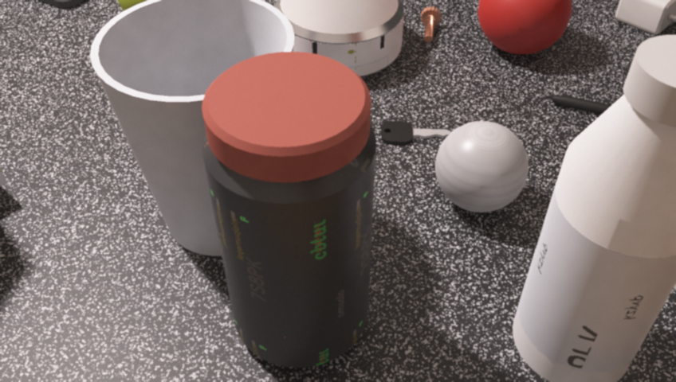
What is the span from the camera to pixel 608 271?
23.5 centimetres

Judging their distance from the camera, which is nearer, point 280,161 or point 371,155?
point 280,161

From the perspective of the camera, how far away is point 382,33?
0.426 metres

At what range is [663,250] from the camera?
22.3 cm

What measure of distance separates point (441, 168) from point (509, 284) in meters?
0.066

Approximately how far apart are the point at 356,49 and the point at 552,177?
0.465ft

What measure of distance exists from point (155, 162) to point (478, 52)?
0.261 m

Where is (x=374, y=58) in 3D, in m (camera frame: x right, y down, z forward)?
(0.023, -0.084, 0.435)

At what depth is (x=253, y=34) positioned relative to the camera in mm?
320

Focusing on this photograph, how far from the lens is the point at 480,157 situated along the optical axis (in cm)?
32.9

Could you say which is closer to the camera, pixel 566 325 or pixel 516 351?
pixel 566 325

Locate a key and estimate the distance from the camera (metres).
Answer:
[406, 133], 0.402 metres

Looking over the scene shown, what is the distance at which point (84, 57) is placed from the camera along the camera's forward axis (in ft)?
1.521

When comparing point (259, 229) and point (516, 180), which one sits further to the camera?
point (516, 180)

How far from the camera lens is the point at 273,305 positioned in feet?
0.850

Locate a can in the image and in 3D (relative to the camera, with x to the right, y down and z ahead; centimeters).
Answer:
[347, 31], at (0.6, -9.8, 42.1)

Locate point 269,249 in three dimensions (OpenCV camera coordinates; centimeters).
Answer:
(-2.3, 2.0, 23.5)

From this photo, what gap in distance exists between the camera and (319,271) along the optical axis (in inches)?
9.66

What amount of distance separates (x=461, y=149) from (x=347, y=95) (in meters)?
0.123
